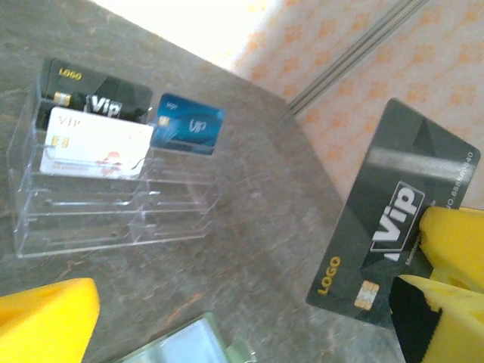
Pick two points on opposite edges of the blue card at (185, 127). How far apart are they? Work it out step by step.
True span ≈ 5.4 cm
Edges: (179, 150), (194, 101)
Span in pixels = √((194 − 179)² + (150 − 101)²) = 51 px
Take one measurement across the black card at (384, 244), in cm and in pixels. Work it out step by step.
True span ≈ 8.4 cm
Edges: (354, 317), (436, 124)
Span in pixels = √((436 − 354)² + (317 − 124)²) = 210 px
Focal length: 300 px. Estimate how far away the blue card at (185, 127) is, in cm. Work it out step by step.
Distance from the camera = focal length × true span / span in pixels = 300 × 5.4 / 51 = 31.8 cm
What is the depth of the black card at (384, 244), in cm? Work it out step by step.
Distance from the camera = focal length × true span / span in pixels = 300 × 8.4 / 210 = 12.0 cm
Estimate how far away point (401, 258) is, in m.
0.12
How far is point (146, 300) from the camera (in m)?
0.28
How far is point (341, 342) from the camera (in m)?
0.44
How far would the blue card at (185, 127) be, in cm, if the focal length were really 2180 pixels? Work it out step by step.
Distance from the camera = focal length × true span / span in pixels = 2180 × 5.4 / 51 = 230.8 cm
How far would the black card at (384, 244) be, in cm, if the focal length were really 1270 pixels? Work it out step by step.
Distance from the camera = focal length × true span / span in pixels = 1270 × 8.4 / 210 = 50.8 cm
